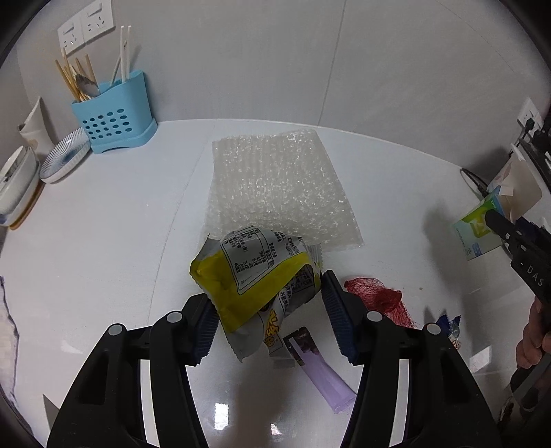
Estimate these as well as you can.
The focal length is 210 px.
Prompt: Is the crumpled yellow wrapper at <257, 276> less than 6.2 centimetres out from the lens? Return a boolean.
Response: false

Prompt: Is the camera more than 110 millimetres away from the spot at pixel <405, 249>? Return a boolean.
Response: true

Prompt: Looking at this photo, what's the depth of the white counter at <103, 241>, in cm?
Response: 21.7 centimetres

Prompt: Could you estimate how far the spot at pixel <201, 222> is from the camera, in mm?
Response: 243 millimetres

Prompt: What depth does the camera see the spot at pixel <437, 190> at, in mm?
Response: 314 millimetres

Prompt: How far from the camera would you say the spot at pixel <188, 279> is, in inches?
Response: 8.1 inches

